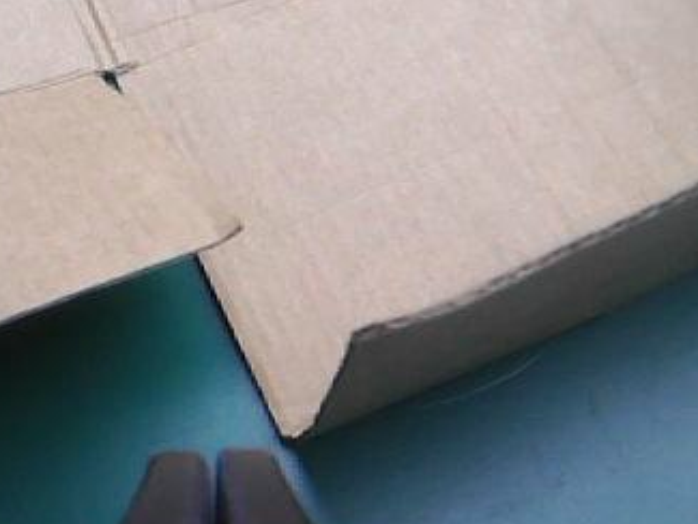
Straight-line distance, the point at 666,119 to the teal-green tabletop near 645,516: 89 millimetres.
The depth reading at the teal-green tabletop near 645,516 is 223 millimetres.
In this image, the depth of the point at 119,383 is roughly 225 millimetres.
